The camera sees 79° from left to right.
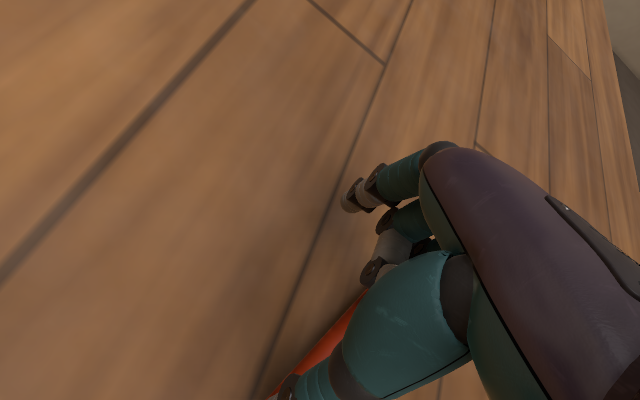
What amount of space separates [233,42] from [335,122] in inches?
3.28

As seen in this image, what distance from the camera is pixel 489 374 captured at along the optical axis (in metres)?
0.08

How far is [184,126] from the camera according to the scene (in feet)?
0.68

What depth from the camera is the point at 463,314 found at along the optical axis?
0.295 ft

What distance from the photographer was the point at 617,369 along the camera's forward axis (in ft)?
0.20

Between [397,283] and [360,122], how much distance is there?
7.83 inches

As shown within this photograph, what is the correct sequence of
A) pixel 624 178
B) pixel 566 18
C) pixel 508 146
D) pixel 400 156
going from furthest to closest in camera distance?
pixel 566 18, pixel 624 178, pixel 508 146, pixel 400 156

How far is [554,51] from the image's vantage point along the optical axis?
1.864 feet

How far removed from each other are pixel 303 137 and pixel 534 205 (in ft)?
0.56

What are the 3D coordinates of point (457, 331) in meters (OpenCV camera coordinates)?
(0.033, 0.031, 0.093)

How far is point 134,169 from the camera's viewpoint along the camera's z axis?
0.18m

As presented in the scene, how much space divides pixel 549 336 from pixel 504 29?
0.53 m

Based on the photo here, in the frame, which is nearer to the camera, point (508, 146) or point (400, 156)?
point (400, 156)

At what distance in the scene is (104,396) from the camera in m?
0.15

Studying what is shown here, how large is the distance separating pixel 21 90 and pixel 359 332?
0.582ft

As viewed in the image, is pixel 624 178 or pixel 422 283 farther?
pixel 624 178

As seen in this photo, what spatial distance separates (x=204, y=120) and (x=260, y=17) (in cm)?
10.0

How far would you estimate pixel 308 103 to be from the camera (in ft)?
0.86

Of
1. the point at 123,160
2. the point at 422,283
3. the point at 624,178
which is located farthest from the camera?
the point at 624,178

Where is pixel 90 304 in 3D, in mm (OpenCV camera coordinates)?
(-92, 42, 157)

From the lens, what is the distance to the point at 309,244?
0.729 feet

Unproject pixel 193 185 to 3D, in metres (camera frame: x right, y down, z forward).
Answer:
(-0.064, -0.007, 0.198)

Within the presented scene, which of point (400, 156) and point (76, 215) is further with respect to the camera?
point (400, 156)
